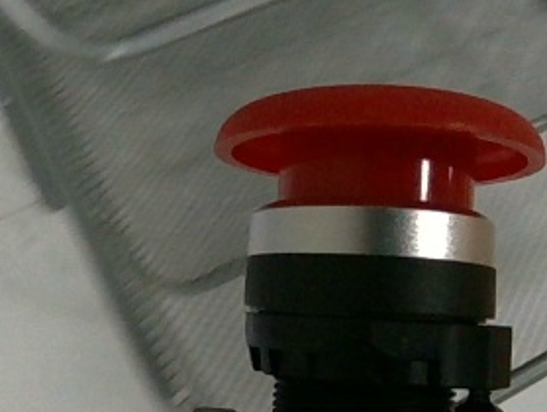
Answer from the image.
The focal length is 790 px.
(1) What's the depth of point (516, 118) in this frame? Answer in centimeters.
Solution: 8.7
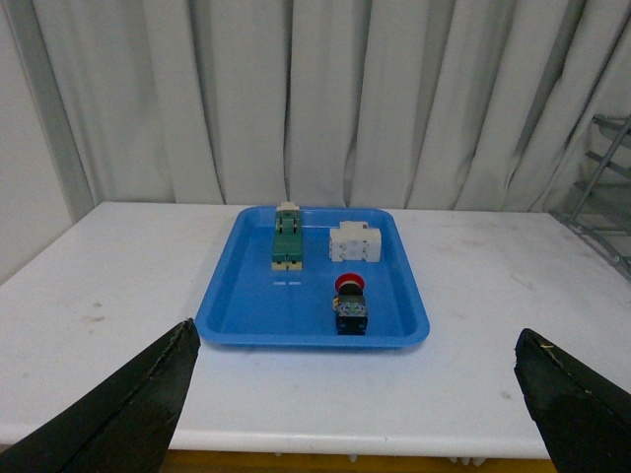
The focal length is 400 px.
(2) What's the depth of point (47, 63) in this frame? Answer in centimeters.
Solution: 60.6
